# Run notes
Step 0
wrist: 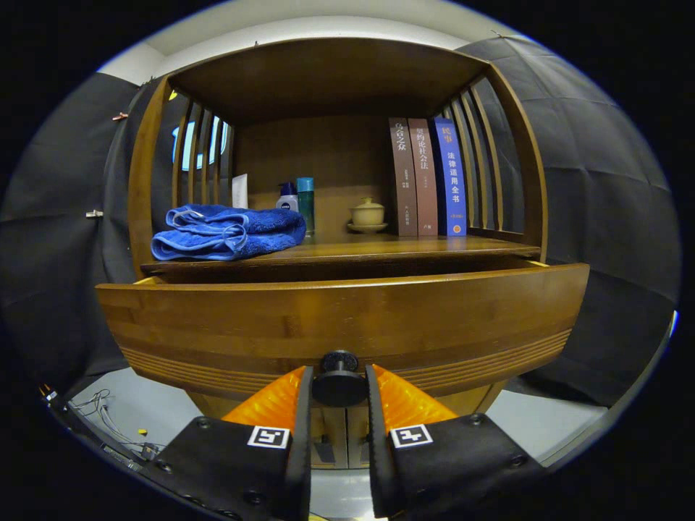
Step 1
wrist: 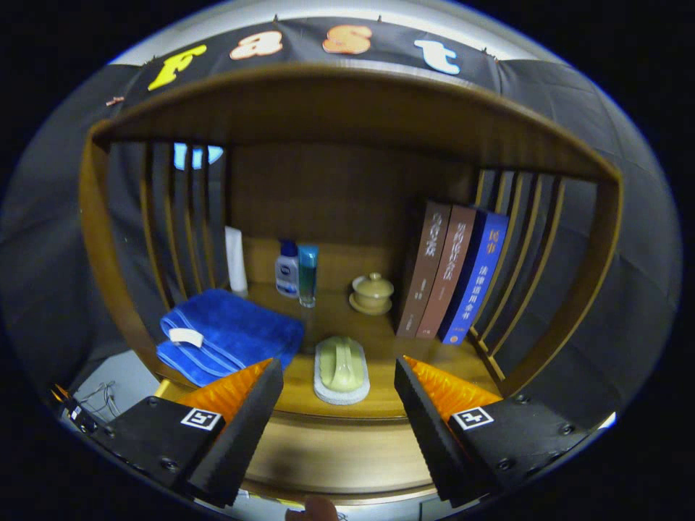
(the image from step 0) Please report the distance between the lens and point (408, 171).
387 mm
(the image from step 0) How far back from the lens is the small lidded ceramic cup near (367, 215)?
467 mm
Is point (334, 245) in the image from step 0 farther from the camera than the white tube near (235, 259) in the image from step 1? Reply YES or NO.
NO
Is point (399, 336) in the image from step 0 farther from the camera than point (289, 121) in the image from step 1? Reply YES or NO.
NO
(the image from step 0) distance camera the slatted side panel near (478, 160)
351 mm
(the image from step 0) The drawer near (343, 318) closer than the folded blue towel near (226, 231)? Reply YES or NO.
YES
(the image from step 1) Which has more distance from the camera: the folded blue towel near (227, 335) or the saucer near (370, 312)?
The saucer
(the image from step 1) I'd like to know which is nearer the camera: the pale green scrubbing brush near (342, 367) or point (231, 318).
The pale green scrubbing brush near (342, 367)
